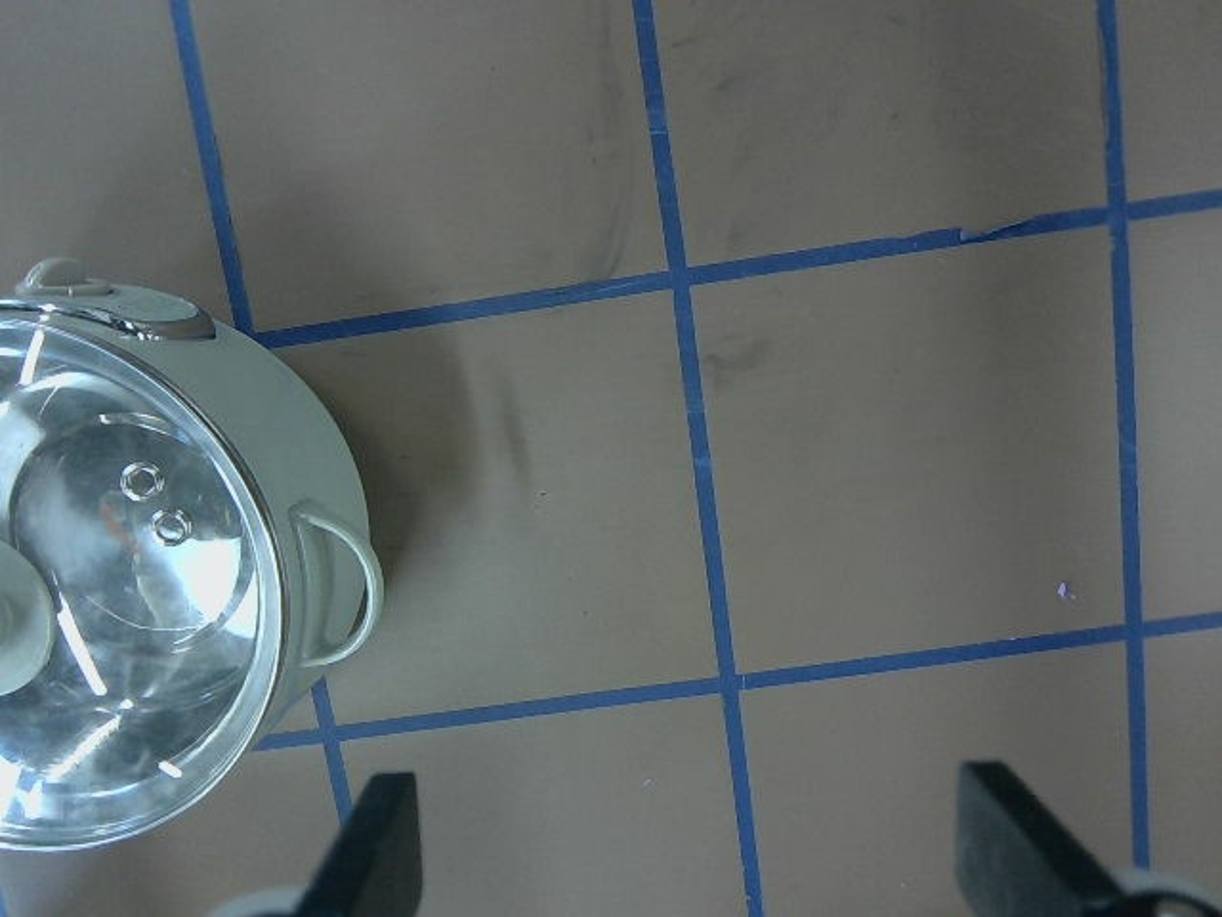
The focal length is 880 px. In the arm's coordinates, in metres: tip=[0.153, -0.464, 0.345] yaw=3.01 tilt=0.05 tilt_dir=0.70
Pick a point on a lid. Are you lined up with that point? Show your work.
Lid: at (138, 553)
Going straight down, the gripper lands at: (658, 482)
Error right in the image ≈ -0.256 m
Error up in the image ≈ -0.020 m
Image right, in the arm's axes = (cos(yaw), sin(yaw)) = (cos(3.01), sin(3.01)) = (-0.991, 0.131)
Image up, in the arm's axes = (-sin(yaw), cos(yaw)) = (-0.131, -0.991)
Move = error right × image right + error up × image up = -0.256 × (-0.991, 0.131) + (-0.020) × (-0.131, -0.991) = (0.256, -0.014) m
Goal = tip + move = (0.153, -0.464) + (0.256, -0.014) = (0.409, -0.478) m
Length of the move = √(0.256² + (-0.014)²) = 0.256 m
Lined up (within 0.02 m)? 0.256 ≥ 0.02, so no
